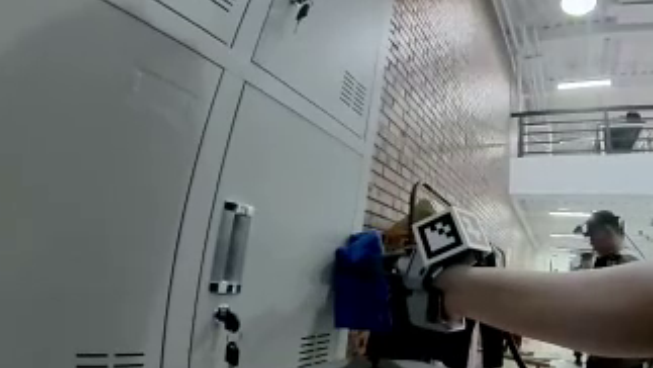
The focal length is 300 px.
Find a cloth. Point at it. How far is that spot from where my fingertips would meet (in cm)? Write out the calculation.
Where the fingertips would meet: at (393, 355), depth ≈ 11.0 cm
Cloth: at (358, 278), depth ≈ 48.2 cm
Forward = object depth − fingertip depth = 48.2 − 11.0 = 37.2 cm
Right of the fingertips ≈ -3.0 cm
Down from the fingertips ≈ 4.7 cm
Distance = √(forward² + right² + down²) = √(37.2² + (-3.0)² + 4.7²) = 37.6 cm
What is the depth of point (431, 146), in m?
2.00
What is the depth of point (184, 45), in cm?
27.0
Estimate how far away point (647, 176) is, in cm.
355.5
